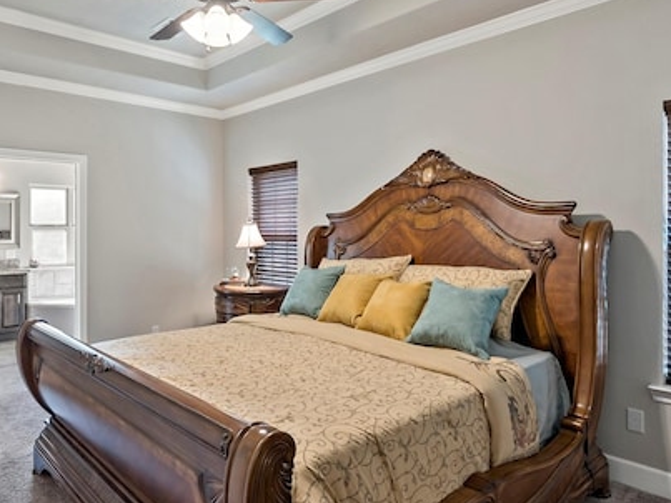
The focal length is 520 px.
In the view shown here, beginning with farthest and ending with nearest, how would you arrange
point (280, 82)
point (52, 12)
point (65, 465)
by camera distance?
point (280, 82) → point (52, 12) → point (65, 465)

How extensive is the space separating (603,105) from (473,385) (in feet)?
5.99

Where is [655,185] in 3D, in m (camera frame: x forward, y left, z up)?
(2.88, -1.64, 0.35)

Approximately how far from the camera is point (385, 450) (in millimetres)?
1735

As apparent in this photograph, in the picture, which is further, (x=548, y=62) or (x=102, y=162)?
(x=102, y=162)

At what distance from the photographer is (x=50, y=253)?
21.5ft

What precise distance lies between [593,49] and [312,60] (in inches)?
76.2

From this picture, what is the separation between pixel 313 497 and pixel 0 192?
6366mm

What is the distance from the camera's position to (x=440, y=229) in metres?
3.53

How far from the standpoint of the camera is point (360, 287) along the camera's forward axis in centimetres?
329

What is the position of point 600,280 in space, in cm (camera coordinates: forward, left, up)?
(285, -135, -14)

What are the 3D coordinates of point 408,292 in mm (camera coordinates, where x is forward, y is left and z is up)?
(3027, -404, -227)

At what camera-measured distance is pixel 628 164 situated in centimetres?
296

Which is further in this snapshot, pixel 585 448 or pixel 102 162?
pixel 102 162

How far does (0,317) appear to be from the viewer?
5.94 m

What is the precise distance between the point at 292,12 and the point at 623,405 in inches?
130

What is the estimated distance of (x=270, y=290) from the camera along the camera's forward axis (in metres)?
4.64

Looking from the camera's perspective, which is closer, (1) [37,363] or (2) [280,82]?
(1) [37,363]

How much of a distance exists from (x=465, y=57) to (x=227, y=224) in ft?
10.1

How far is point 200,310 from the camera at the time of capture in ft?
17.9

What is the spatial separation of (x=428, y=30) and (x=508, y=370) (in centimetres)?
229

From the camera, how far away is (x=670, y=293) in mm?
2913

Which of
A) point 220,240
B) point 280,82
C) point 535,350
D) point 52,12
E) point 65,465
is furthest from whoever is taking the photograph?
point 220,240
